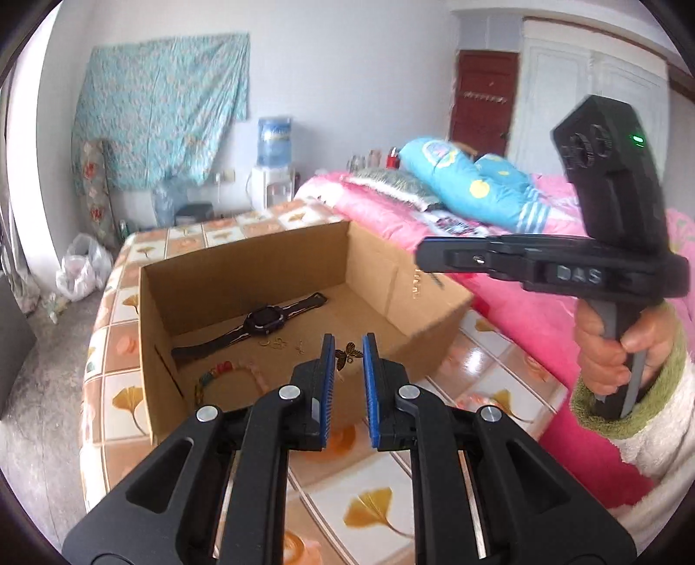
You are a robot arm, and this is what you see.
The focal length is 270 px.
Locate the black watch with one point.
<265, 320>
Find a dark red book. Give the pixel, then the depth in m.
I don't see the dark red book anywhere in the frame.
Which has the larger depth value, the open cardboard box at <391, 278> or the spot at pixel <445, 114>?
The spot at pixel <445, 114>.
